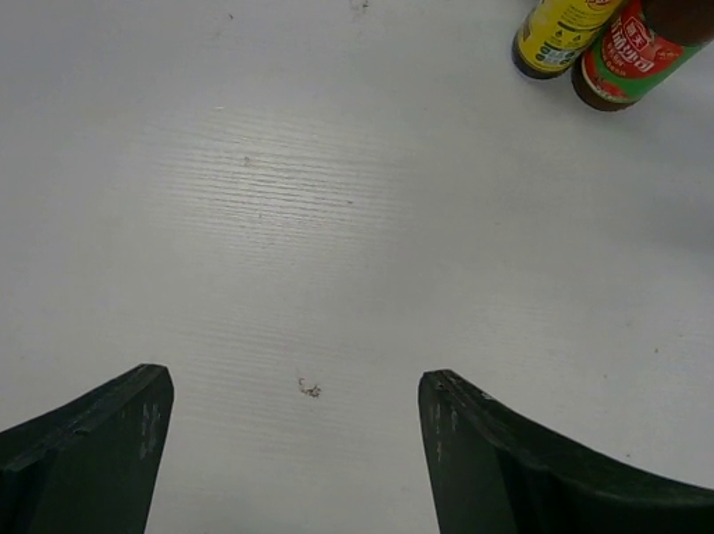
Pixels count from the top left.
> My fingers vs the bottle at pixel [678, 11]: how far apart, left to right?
It's 0.192 m to the right.
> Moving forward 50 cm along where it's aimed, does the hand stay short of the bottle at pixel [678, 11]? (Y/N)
N
